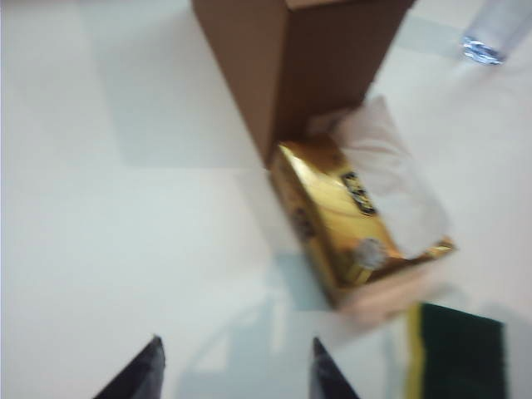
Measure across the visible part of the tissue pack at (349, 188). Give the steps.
True span ≈ 12.3 cm
Edges: (324, 136), (391, 273)
Span in pixels = √((391 − 324)² + (273 − 136)²) = 153 px
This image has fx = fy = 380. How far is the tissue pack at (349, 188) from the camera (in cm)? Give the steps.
Distance = focal length × true span / span in pixels = 380 × 12.3 / 153 = 30.5 cm
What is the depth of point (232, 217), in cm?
34.2
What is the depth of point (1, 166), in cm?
33.1
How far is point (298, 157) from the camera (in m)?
0.310
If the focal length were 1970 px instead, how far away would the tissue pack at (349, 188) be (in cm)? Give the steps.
Distance = focal length × true span / span in pixels = 1970 × 12.3 / 153 = 158.4 cm
